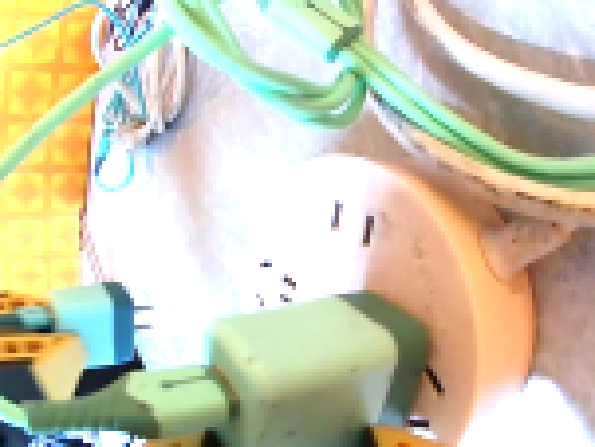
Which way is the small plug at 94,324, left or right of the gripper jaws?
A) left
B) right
A)
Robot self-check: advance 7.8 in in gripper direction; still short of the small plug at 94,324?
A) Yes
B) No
B)
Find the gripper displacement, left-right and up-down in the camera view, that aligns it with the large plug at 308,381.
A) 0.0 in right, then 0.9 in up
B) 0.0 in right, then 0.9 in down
A)
